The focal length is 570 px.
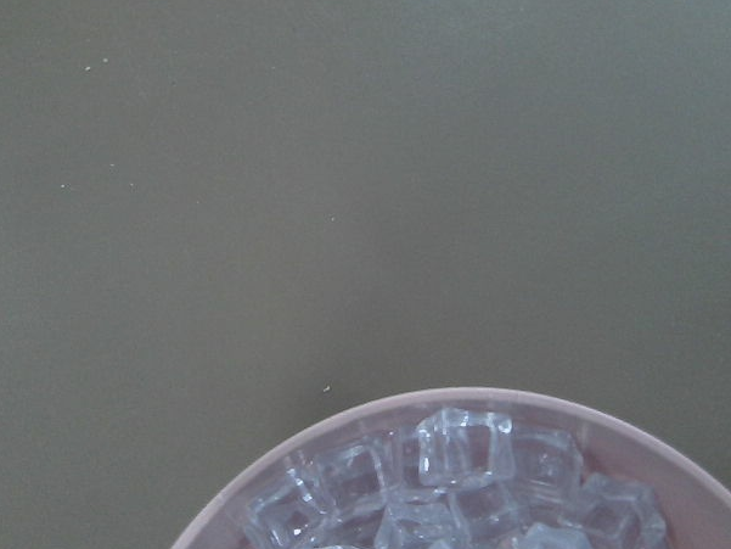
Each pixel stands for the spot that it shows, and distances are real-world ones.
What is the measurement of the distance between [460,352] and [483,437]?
8.3 centimetres

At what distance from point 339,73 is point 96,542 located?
242 millimetres

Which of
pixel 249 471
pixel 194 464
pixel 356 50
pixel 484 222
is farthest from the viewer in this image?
pixel 356 50

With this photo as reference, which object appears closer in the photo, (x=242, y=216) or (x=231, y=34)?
(x=242, y=216)

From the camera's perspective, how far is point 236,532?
0.170 m

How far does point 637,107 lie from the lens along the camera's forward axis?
281mm

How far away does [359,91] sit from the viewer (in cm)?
28.4

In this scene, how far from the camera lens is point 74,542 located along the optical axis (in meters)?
0.236

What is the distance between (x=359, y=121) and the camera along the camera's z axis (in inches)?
11.04

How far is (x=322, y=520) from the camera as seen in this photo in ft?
0.586

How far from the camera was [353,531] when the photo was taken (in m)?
0.181

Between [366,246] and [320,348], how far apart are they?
52 mm

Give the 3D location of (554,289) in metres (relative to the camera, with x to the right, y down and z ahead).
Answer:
(0.087, 0.007, 0.261)

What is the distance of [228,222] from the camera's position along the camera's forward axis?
0.882ft

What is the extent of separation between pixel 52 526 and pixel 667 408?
0.889 feet

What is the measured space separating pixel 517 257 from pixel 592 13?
0.138 m

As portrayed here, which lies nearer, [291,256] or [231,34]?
[291,256]

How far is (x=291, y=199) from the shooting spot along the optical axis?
0.271m

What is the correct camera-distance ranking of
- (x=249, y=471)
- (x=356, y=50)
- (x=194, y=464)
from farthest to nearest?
1. (x=356, y=50)
2. (x=194, y=464)
3. (x=249, y=471)

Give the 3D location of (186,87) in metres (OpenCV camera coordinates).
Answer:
(-0.090, -0.094, 0.285)

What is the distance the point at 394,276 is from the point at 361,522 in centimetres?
11.4

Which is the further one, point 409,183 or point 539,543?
point 409,183

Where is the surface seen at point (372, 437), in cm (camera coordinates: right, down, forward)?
(0.2, 5.0, 17.4)
